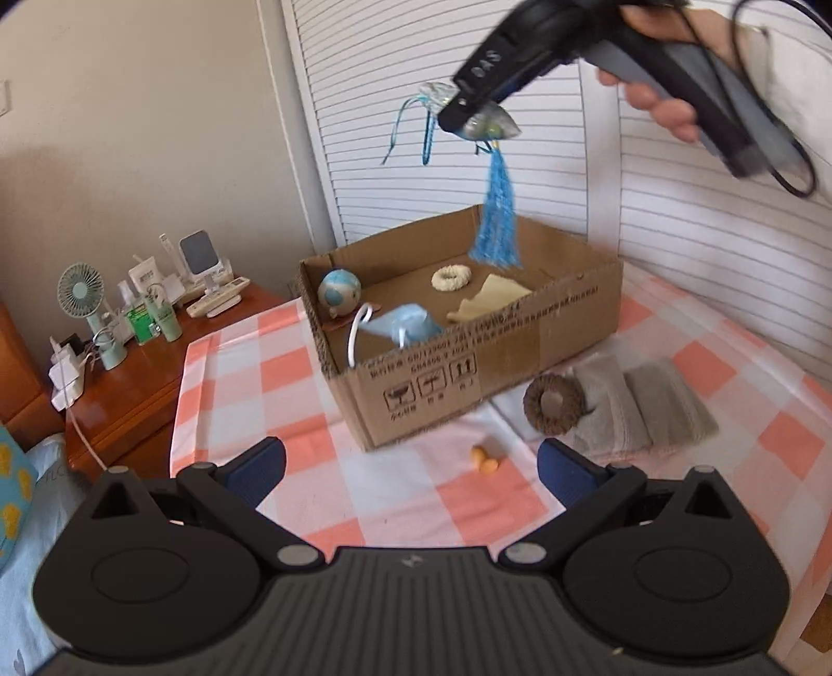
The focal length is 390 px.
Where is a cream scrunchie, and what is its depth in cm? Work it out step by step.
Position in the image: (449, 277)
Edge pixels: (432, 278), (470, 278)
Size in pixels = 470 - 432 = 38 px
Physical size ~ 4.3 cm
Distance from the camera = focal length * physical size / size in pixels = 390 * 4.3 / 38 = 44.1 cm
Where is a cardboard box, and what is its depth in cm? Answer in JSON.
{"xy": [397, 393], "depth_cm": 25.7}
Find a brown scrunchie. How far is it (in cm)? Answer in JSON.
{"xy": [573, 407], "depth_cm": 24.5}
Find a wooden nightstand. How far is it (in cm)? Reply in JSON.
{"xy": [125, 409], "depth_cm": 47.4}
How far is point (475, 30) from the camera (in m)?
0.460
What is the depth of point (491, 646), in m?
0.039
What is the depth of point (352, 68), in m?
0.680
